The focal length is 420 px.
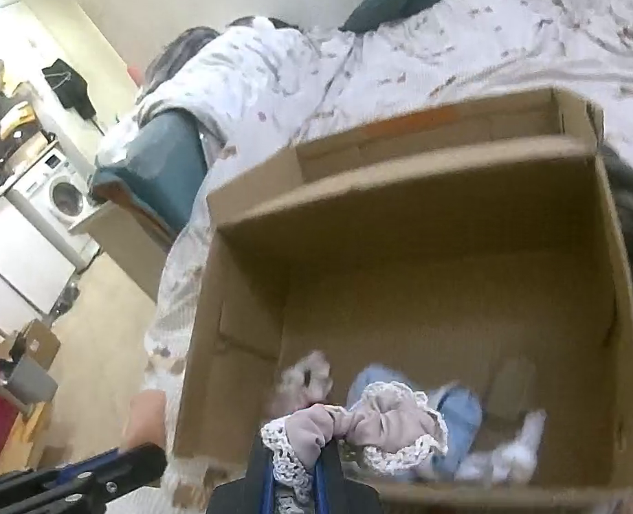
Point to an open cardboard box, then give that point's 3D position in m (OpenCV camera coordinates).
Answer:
(435, 190), at (0.075, -0.044, 0.260)

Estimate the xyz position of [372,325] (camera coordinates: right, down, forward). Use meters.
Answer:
(0.045, 0.054, 0.336)

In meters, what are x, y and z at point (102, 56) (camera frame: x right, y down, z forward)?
(-1.725, -1.783, 2.957)

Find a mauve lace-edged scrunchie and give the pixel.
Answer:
[359, 424]

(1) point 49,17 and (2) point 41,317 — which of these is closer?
(2) point 41,317

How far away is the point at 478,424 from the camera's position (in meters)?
0.240

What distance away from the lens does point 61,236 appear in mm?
2545

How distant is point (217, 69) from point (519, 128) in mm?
792

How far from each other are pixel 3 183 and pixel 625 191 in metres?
3.245

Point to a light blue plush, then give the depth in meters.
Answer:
(459, 407), 0.237 meters

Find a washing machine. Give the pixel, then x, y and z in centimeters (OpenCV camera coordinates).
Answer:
(64, 197), at (-178.0, -50.8, 264.5)

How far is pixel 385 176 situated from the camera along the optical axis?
0.868 ft

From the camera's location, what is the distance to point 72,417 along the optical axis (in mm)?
1447

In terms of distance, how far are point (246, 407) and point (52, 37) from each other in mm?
3785

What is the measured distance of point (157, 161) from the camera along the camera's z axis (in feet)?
2.174

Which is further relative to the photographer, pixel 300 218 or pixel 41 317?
pixel 41 317

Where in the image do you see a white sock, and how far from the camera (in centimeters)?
(511, 455), 21.2 centimeters

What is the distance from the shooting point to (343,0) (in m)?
1.399

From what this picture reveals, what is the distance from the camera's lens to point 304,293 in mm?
388

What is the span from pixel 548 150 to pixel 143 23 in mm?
1883

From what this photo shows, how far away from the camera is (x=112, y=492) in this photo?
0.506 ft

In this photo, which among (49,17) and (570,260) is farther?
(49,17)
